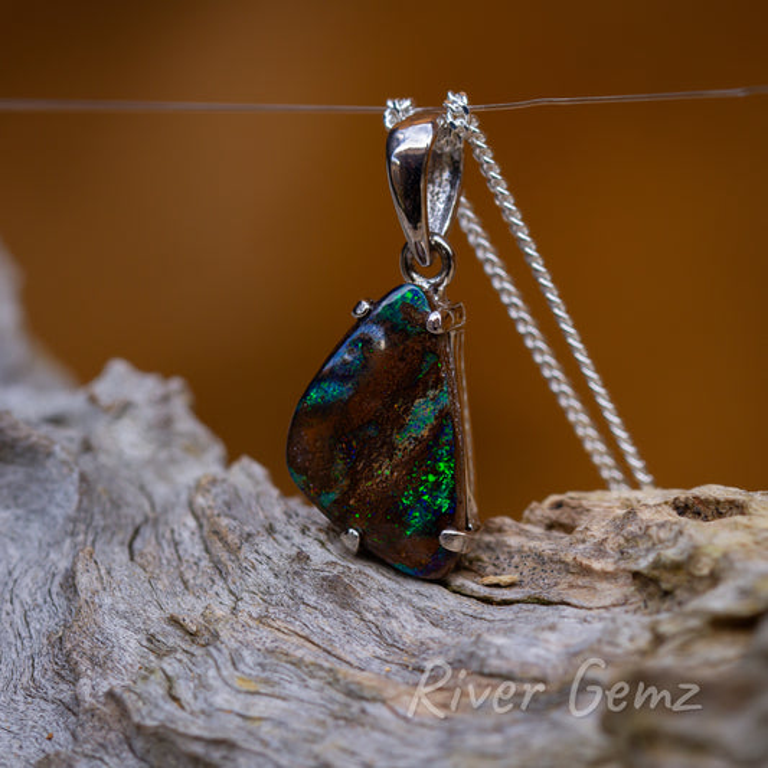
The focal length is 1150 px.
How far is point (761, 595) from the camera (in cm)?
5.7
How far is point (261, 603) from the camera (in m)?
0.07
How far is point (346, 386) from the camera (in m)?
0.07
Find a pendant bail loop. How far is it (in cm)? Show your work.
Location: (424, 179)
Opposite edges: (422, 111), (424, 265)
Size in pixels = sqrt((424 - 422)^2 + (265 - 111)^2) = 154 px
Actual size: about 1.0 cm
Depth = focal length * actual size / size in pixels = 1150 * 1.0 / 154 = 7.5 cm
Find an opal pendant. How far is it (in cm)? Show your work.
Location: (399, 386)
Opposite edges: (382, 559), (425, 114)
Size in pixels = sqrt((425 - 382)^2 + (559 - 114)^2) = 447 px
Actual size: about 2.9 cm
Depth = focal length * actual size / size in pixels = 1150 * 2.9 / 447 = 7.5 cm
